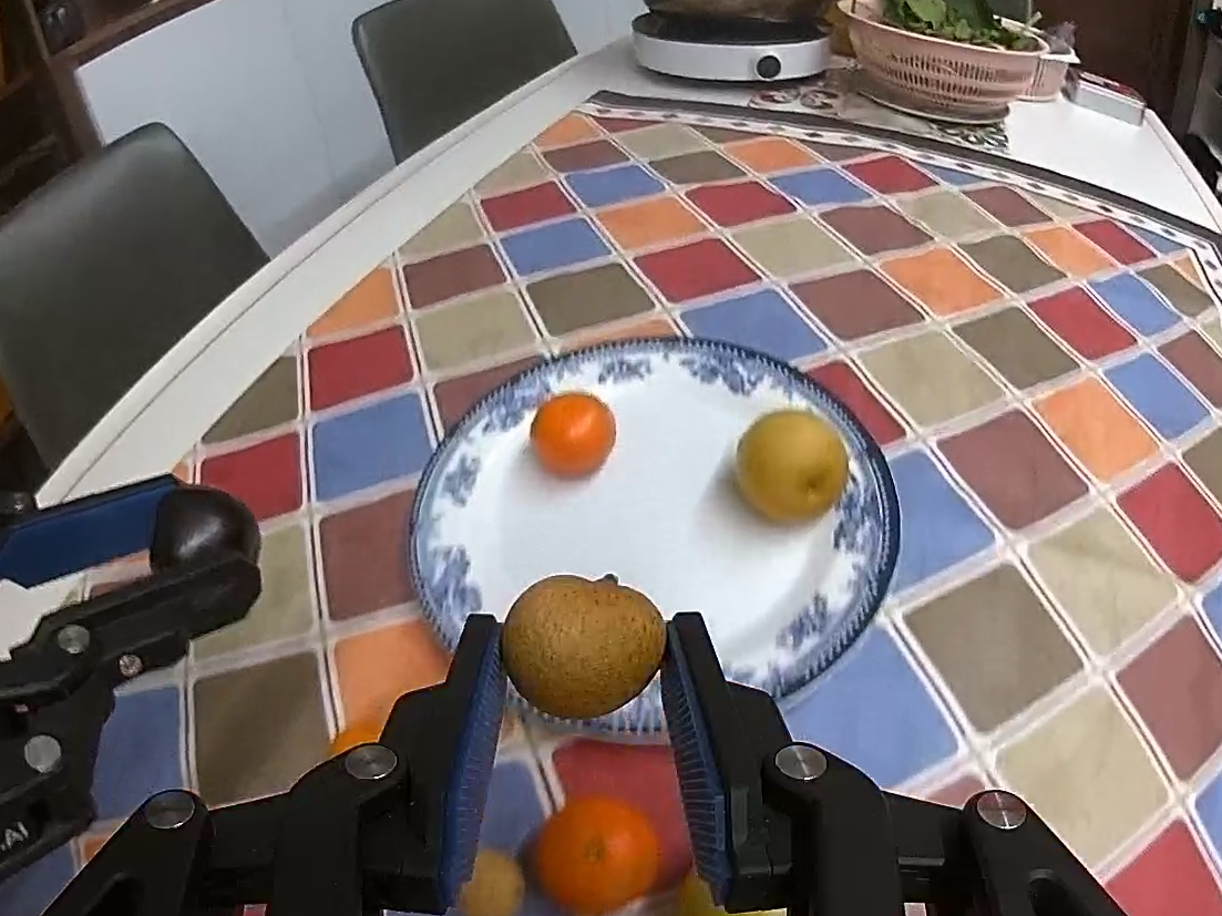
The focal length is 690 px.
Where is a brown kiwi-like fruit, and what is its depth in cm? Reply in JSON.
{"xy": [584, 647], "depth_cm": 10.9}
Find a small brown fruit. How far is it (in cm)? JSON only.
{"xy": [491, 885], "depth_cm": 18.7}
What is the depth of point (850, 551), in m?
0.271
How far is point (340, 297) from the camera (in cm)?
47.5
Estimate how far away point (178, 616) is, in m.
0.118
